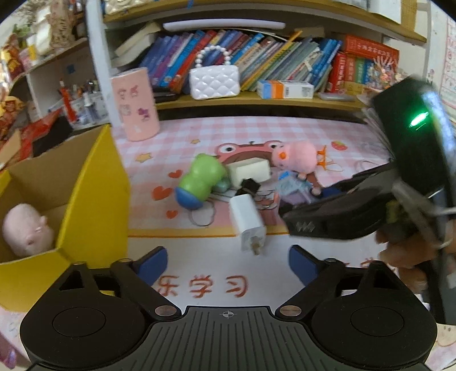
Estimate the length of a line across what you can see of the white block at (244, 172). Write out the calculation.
Actual size: about 5.9 cm
Edge pixels: (229, 176), (269, 167)
Size in pixels = sqrt((269 - 229)^2 + (176 - 167)^2) = 41 px
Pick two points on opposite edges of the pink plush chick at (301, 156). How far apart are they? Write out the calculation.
Actual size: about 7.1 cm
Edge pixels: (273, 150), (317, 160)
Size in pixels = sqrt((317 - 273)^2 + (160 - 150)^2) = 45 px
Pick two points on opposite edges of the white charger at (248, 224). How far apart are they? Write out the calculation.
Actual size: about 6.9 cm
Edge pixels: (237, 195), (259, 253)
Size in pixels = sqrt((259 - 237)^2 + (253 - 195)^2) = 62 px
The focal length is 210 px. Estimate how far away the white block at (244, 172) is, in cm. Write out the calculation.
Depth = focal length * actual size / size in pixels = 210 * 5.9 / 41 = 30.2 cm
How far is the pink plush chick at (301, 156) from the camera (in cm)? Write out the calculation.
Depth = focal length * actual size / size in pixels = 210 * 7.1 / 45 = 33.1 cm
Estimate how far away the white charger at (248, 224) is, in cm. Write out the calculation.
Depth = focal length * actual size / size in pixels = 210 * 6.9 / 62 = 23.4 cm
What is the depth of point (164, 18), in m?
0.417
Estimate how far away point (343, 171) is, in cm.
33.9
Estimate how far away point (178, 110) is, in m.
0.560
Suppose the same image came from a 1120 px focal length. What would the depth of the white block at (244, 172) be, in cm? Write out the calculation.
Depth = focal length * actual size / size in pixels = 1120 * 5.9 / 41 = 161.2 cm
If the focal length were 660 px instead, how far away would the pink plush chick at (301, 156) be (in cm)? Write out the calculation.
Depth = focal length * actual size / size in pixels = 660 * 7.1 / 45 = 104.1 cm
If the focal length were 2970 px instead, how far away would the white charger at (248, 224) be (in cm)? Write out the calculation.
Depth = focal length * actual size / size in pixels = 2970 * 6.9 / 62 = 330.5 cm
